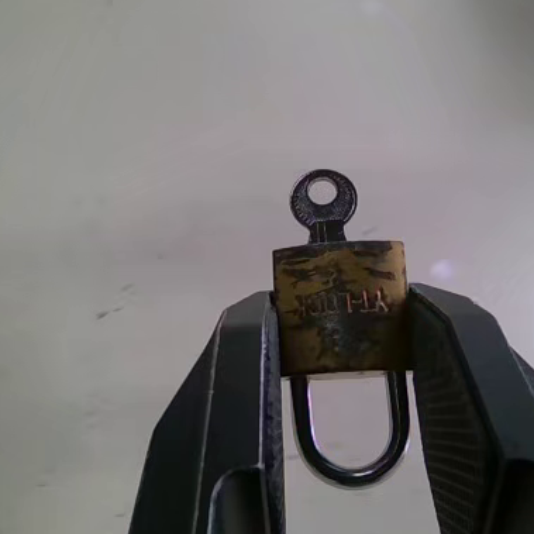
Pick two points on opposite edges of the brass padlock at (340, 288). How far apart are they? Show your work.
Physical span ~ 5.8 cm
Endpoints: (332, 173), (355, 486)
Span in pixels = sqrt((355 - 332)**2 + (486 - 173)**2) = 314 px
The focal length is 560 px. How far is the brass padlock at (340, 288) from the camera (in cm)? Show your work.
Depth = focal length * physical span / span in pixels = 560 * 5.8 / 314 = 10.3 cm
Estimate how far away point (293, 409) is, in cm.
9.9
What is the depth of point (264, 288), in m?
0.13
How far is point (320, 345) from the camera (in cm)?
9.5
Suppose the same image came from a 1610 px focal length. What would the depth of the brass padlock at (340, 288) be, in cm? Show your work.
Depth = focal length * physical span / span in pixels = 1610 * 5.8 / 314 = 29.7 cm
